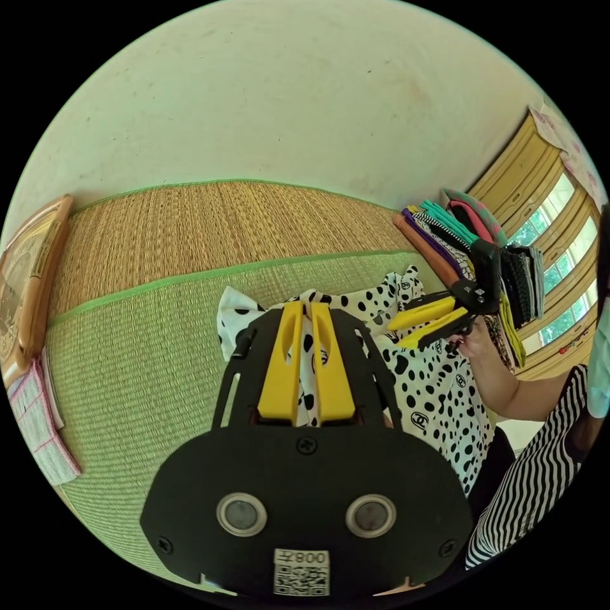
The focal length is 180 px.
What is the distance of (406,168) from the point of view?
659mm

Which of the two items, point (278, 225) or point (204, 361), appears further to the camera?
point (278, 225)

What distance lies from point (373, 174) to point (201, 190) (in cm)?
70.1

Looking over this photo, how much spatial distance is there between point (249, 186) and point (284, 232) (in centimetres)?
21.7

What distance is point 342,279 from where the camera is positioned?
40.6 cm

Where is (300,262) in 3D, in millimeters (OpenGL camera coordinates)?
(-10, 90, -378)

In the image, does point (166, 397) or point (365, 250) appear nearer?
point (166, 397)

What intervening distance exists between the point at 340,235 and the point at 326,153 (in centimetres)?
31.9

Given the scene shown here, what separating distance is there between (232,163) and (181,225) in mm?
256

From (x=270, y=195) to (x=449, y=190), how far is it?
1.320 m

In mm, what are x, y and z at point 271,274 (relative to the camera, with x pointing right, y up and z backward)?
(-63, 58, -332)

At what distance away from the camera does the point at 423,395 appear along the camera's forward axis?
1.038 ft

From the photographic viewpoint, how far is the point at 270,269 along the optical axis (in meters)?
0.336

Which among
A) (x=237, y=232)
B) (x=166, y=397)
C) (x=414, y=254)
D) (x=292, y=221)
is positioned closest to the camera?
(x=166, y=397)

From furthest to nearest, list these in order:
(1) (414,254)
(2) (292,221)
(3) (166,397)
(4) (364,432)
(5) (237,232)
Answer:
(1) (414,254) > (2) (292,221) > (5) (237,232) > (3) (166,397) > (4) (364,432)

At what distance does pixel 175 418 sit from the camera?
0.542ft

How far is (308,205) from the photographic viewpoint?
52.0cm

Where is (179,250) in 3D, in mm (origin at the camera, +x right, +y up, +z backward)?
(-238, 105, -282)

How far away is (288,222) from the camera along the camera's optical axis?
43.7cm

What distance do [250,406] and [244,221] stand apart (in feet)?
1.342

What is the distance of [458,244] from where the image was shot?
1.947 feet

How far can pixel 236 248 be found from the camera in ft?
1.100

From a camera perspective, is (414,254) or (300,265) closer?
(300,265)
